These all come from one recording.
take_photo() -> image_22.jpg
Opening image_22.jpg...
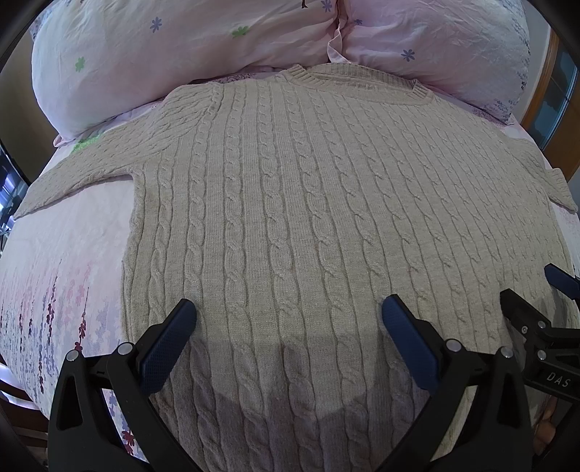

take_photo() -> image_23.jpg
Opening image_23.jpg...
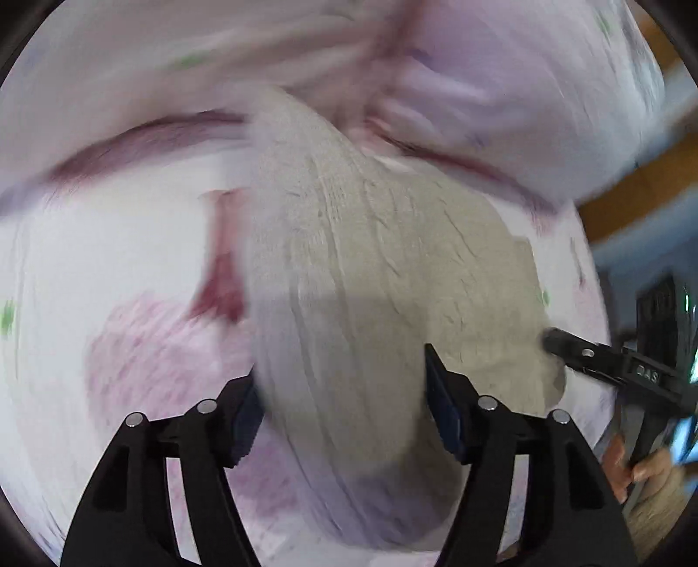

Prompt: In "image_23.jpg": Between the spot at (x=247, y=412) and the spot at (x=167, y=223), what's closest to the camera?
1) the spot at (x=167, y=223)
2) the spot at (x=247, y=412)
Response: 2)

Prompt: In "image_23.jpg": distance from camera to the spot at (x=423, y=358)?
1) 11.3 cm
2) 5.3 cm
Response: 1)

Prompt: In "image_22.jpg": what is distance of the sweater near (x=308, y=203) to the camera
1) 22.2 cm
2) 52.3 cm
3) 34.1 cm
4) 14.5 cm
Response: 4)

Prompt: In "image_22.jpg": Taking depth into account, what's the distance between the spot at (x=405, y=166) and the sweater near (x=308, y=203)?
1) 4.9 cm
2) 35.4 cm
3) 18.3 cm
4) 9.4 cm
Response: 4)

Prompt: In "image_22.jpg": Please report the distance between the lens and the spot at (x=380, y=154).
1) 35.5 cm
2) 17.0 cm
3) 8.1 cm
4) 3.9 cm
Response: 2)

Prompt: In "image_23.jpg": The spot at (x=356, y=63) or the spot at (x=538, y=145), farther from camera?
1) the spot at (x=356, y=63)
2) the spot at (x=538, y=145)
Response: 2)

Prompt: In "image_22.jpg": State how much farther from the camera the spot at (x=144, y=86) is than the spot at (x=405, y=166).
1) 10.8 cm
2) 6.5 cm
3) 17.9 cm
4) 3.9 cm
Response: 2)

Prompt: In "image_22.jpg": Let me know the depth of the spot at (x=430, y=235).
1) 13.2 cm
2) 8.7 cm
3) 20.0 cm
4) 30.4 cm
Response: 1)

